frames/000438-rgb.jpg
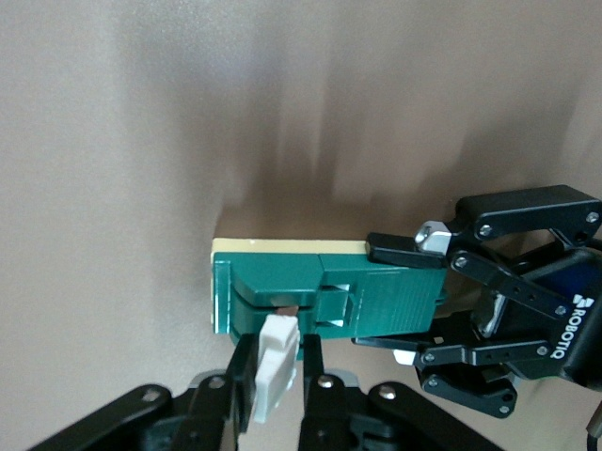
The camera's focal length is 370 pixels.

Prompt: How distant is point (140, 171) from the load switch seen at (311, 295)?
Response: 10.0 cm

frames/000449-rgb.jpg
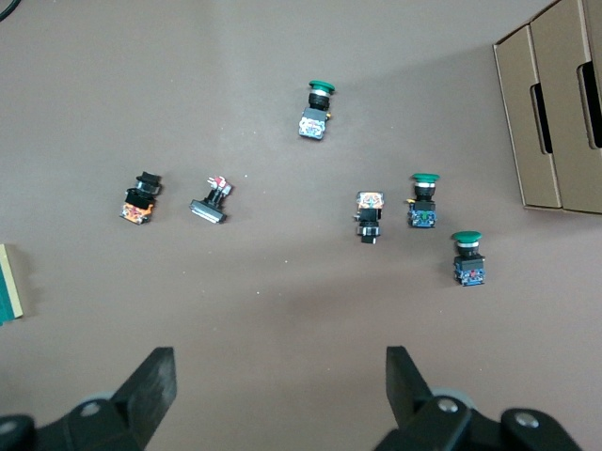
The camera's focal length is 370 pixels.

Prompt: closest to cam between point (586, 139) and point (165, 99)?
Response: point (586, 139)

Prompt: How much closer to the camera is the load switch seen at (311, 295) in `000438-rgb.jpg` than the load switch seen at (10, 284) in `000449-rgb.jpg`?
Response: 41.8 cm

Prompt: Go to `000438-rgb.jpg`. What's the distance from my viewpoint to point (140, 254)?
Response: 18.9 cm

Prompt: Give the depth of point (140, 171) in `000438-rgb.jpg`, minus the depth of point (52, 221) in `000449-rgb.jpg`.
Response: -40.0 cm

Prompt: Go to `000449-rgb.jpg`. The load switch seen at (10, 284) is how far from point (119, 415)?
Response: 62.6 cm

